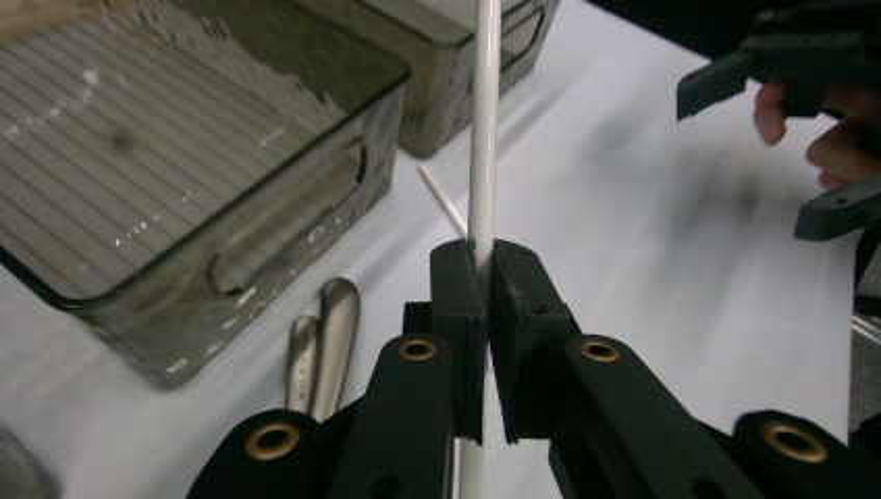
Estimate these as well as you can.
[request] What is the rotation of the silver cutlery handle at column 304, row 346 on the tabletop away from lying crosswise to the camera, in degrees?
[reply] 84 degrees
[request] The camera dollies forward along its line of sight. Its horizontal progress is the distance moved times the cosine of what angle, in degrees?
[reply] 55 degrees
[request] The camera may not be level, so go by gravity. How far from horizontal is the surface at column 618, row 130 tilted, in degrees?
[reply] 0 degrees
